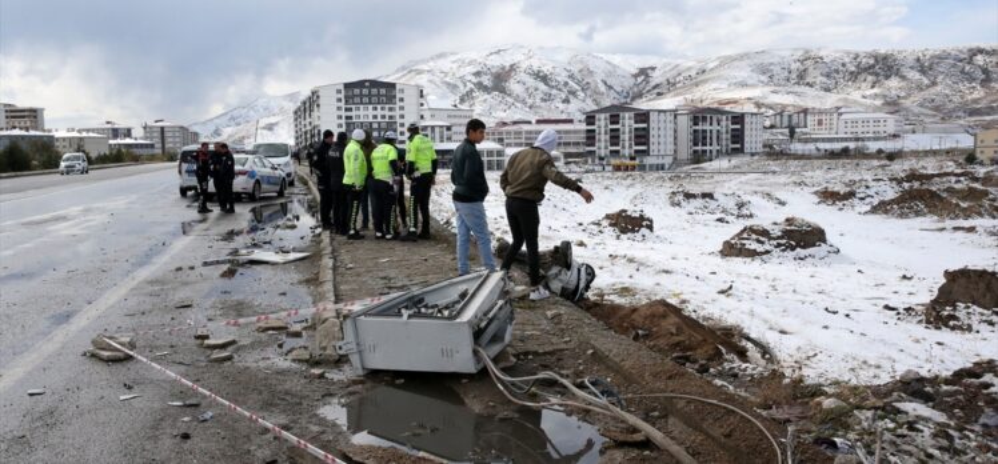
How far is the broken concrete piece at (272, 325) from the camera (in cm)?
761.7
